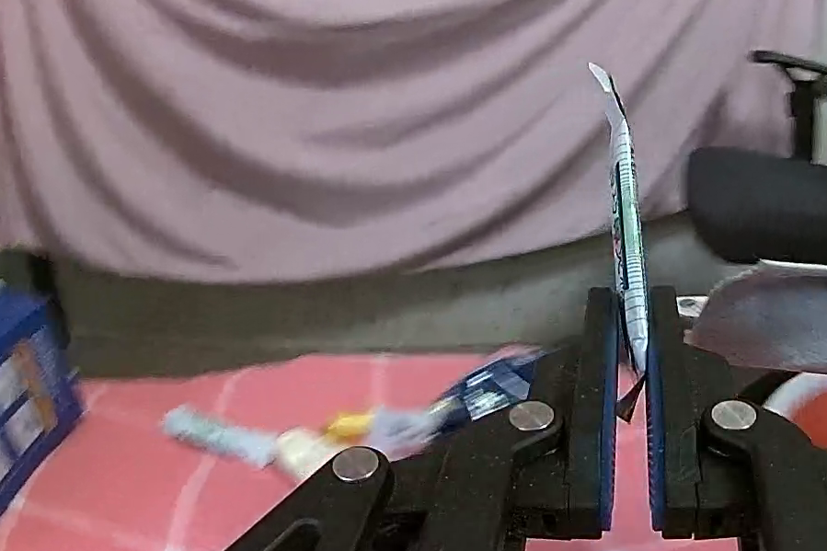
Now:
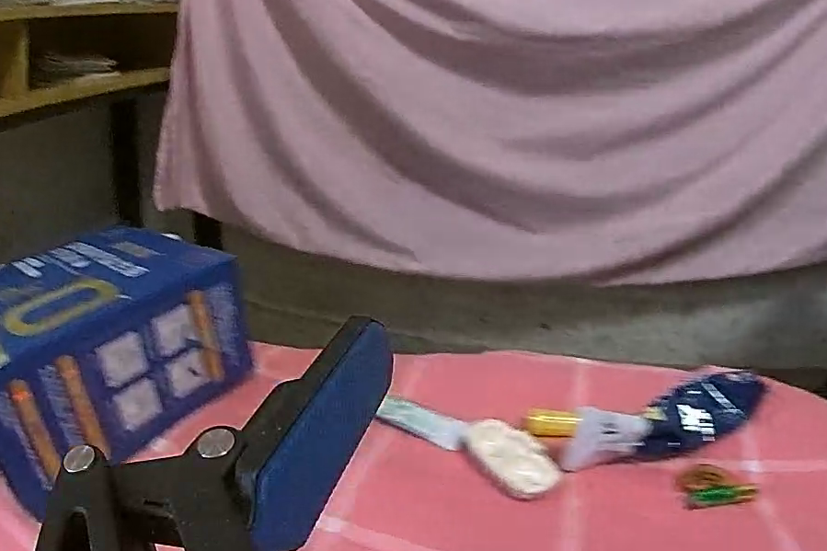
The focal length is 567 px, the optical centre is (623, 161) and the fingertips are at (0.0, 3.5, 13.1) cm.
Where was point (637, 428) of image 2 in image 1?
[431, 421]
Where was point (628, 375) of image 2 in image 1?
[423, 366]
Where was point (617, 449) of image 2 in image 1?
[413, 444]
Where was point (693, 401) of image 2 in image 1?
[482, 387]
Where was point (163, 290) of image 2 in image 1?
out of view
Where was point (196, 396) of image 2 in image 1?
[37, 448]
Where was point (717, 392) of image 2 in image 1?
[510, 374]
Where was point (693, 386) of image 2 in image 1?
[484, 371]
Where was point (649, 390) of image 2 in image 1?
[444, 379]
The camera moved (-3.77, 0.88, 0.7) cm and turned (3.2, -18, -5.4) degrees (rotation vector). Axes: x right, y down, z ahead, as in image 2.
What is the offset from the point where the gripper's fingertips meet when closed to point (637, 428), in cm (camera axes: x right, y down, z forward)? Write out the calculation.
Same point in image 1: (431, 421)
Lens distortion: too large to triangulate
Depth: about 27.3 cm
Right of the camera: about 0.8 cm
Down from the camera: about 13.9 cm
Offset = (right, down, depth) - fingertips = (0.8, 13.9, 27.3) - (0.0, 3.5, 13.1) = (0.8, 10.4, 14.2) cm
If I closed now, would that point be between the fingertips? no
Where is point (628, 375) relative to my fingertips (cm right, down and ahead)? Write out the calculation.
Same point in image 1: (423, 366)
Lens distortion: too large to triangulate
Depth: about 36.3 cm
Right of the camera: about 0.4 cm
Down from the camera: about 14.4 cm
Offset = (right, down, depth) - fingertips = (0.4, 14.4, 36.3) - (0.0, 3.5, 13.1) = (0.4, 10.9, 23.2) cm
If I closed now, would that point be between the fingertips? no
